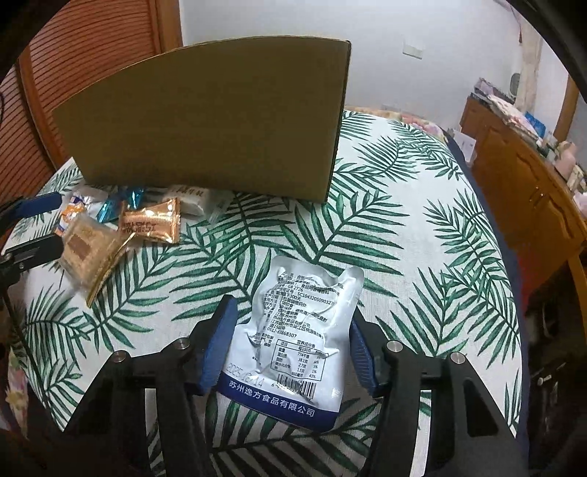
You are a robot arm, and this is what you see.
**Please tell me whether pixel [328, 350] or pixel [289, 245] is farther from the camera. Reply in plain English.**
Probably pixel [289, 245].

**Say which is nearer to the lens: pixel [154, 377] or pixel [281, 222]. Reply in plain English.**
Pixel [154, 377] is the nearer one.

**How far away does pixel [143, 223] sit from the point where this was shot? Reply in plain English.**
0.146 metres or so.

